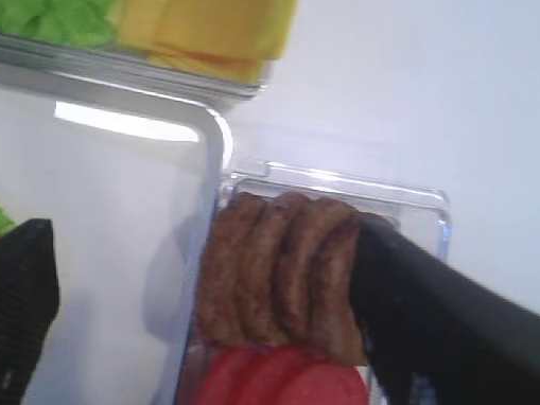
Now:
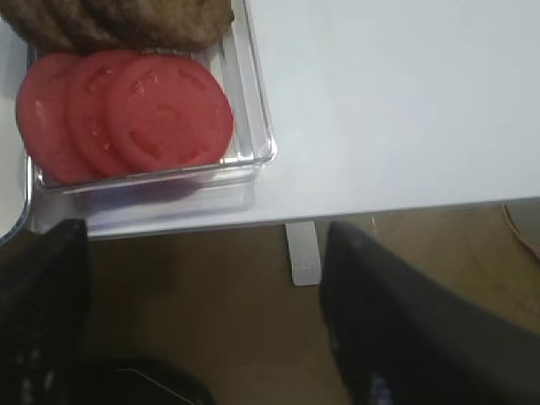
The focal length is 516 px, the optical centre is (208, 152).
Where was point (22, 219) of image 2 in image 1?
out of view
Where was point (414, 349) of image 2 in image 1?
on the gripper
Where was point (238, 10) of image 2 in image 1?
hidden
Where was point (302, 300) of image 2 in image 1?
hidden
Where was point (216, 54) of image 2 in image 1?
hidden
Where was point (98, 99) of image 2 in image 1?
out of view
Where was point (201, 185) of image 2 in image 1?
out of view
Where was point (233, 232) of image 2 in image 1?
hidden
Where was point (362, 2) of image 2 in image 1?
hidden
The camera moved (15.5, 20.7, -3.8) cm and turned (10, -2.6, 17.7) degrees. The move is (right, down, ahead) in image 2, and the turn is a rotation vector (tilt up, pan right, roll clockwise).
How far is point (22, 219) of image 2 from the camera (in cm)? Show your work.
Match in image 1: out of view, so can't triangulate
Estimated depth ~ 29.4 cm
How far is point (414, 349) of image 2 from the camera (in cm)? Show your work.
Match in image 1: it moves with the camera, so can't triangulate
Estimated depth ~ 7.4 cm
